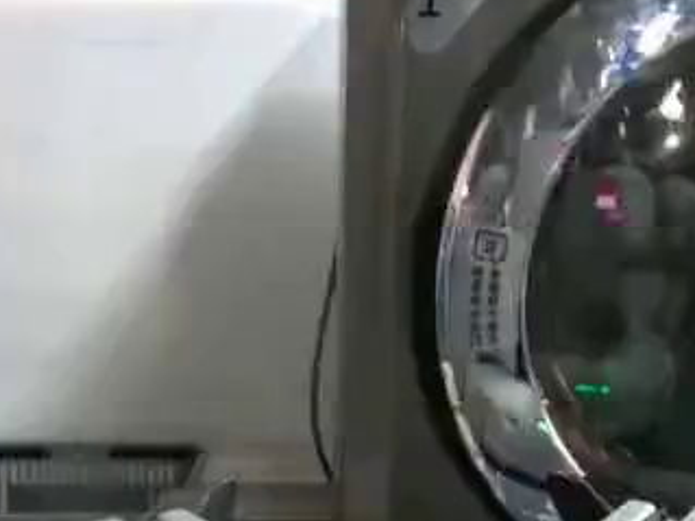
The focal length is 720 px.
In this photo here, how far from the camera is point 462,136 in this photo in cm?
56.2

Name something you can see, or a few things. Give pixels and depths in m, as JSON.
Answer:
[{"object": "door", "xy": [480, 284], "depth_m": 0.558}]

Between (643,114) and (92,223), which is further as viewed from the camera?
(92,223)

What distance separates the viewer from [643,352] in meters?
0.62

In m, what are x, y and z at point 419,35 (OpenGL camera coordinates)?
(0.057, 0.175, -0.580)

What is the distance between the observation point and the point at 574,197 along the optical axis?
59.6 centimetres

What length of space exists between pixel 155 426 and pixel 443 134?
1035 mm

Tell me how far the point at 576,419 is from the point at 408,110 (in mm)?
295

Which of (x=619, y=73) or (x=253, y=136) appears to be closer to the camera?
(x=619, y=73)

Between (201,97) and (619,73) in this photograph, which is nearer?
(619,73)

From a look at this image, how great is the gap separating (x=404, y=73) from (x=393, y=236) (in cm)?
12.9

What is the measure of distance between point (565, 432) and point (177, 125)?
988mm

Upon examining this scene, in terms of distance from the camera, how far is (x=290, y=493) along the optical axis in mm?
1426

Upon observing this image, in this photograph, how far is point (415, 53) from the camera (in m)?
0.58

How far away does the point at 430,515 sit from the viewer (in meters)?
0.61

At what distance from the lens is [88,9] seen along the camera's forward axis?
4.346 feet

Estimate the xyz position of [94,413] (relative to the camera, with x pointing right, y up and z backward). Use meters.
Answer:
(-0.494, -0.300, -1.400)

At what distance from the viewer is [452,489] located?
23.96 inches
